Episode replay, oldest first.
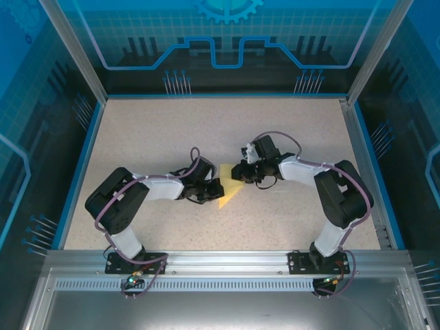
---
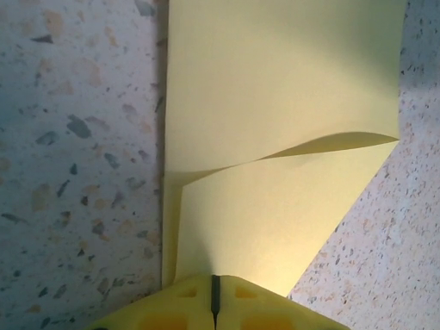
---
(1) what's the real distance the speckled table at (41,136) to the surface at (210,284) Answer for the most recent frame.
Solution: ~51 mm
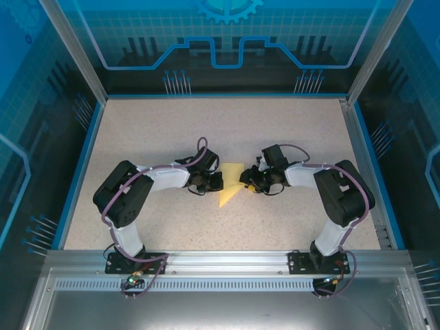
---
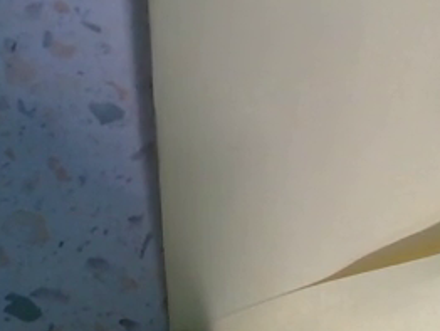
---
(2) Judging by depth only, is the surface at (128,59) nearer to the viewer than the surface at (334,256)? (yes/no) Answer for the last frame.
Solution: yes
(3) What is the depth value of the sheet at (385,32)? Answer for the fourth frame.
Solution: ~96 mm
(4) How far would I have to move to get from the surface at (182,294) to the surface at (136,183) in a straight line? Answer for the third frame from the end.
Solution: ~28 mm
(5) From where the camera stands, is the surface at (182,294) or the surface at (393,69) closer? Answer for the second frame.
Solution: the surface at (182,294)
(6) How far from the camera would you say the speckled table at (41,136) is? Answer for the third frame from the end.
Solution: ~59 mm
